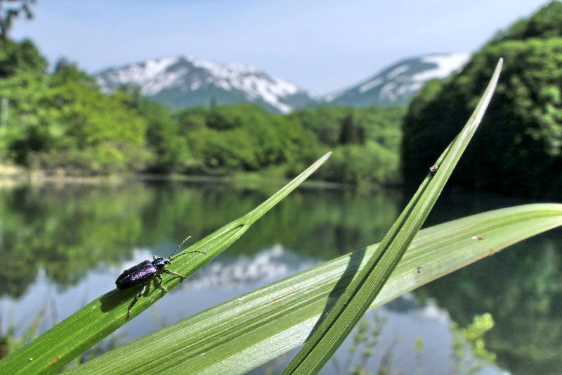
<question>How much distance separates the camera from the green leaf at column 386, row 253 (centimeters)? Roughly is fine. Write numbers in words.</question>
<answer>eight centimetres</answer>
